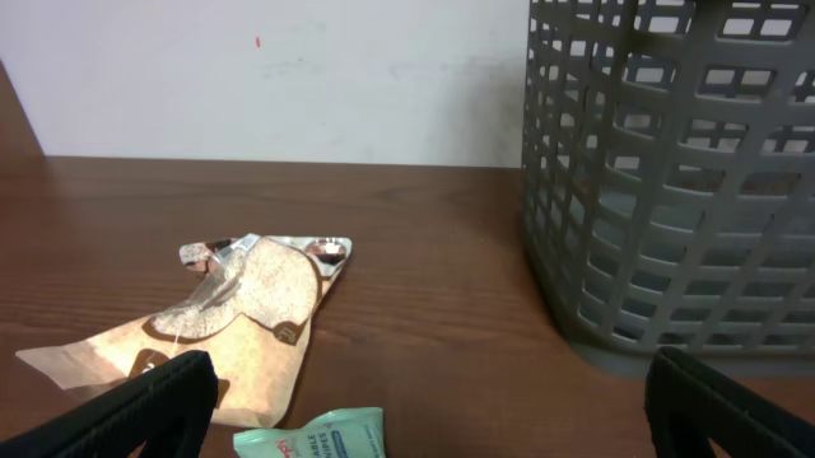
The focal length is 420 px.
> whats the distance gripper tips -> the cream snack pouch at 242,319
1. 25.1 cm
2. 13.9 cm
1
> lateral offset of the teal wipes packet from the gripper fingers?
1. 3.8 cm left
2. 3.8 cm right
1
> Looking through the gripper camera, what's the vertical distance between the gripper's aim line and the teal wipes packet?
1. 12.8 cm down
2. 12.8 cm up
1
> How far forward must the end effector still travel before its fingertips come level with the teal wipes packet?
1. 18.1 cm
2. 8.3 cm
2
